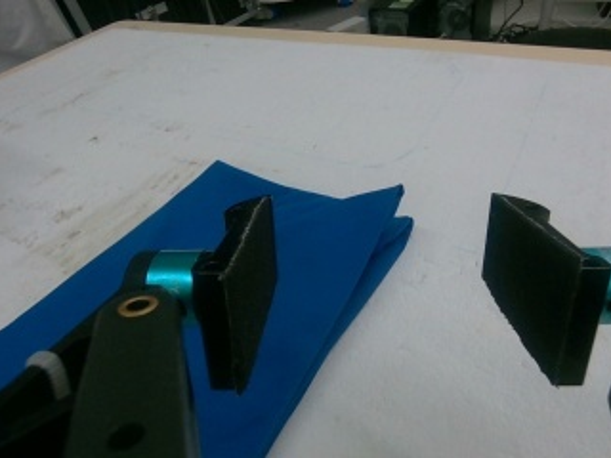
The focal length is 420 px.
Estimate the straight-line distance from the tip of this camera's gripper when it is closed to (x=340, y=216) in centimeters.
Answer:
14.2

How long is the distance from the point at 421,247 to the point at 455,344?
64mm

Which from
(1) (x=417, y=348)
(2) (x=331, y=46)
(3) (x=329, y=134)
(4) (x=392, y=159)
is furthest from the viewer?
(2) (x=331, y=46)

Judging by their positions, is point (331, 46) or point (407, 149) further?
point (331, 46)

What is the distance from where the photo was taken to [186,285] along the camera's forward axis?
0.08 metres

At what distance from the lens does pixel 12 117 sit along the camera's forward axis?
49.5cm

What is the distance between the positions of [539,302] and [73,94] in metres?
0.57

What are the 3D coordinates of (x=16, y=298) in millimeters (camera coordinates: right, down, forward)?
(-179, 43, 272)

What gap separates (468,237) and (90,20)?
5.815 feet

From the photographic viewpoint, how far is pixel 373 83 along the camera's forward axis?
0.39m

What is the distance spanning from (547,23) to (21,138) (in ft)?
5.57

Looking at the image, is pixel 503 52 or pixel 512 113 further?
pixel 503 52

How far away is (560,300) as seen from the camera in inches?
2.86

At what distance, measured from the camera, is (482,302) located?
0.20 metres

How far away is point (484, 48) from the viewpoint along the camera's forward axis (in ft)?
1.31

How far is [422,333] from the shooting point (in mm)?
195

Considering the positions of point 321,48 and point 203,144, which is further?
point 321,48

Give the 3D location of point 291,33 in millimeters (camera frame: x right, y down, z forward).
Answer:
(-17, -250, 530)

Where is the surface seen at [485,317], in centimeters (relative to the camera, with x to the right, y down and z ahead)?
(8.7, 4.3, 19.3)

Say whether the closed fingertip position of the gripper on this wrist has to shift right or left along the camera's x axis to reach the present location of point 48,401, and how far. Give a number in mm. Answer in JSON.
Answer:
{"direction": "left", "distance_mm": 59}

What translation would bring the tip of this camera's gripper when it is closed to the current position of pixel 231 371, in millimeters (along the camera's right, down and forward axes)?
(-32, 21, -31)

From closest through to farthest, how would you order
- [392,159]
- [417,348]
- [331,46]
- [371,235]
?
[417,348] → [371,235] → [392,159] → [331,46]

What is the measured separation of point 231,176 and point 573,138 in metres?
0.24

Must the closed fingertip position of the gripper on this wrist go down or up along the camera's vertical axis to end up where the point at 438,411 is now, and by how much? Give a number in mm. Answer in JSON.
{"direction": "down", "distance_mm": 70}

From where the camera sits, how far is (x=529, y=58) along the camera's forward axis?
1.206 feet

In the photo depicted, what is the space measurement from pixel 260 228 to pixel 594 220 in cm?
21.1

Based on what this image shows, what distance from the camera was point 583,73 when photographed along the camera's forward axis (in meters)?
0.33
